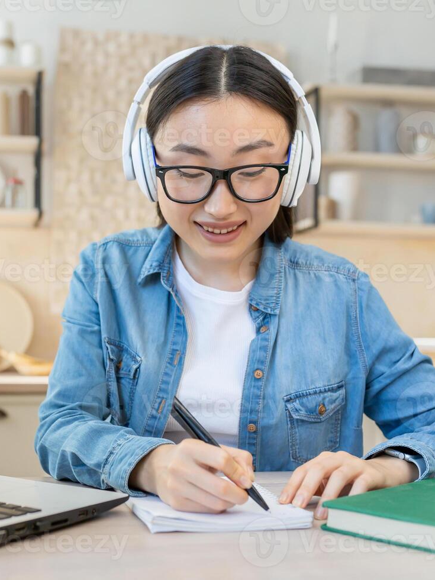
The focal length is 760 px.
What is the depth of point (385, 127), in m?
3.42
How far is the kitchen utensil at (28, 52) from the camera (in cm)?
318.8
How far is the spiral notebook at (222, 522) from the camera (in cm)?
84.0
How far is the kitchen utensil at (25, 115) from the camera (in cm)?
321.5
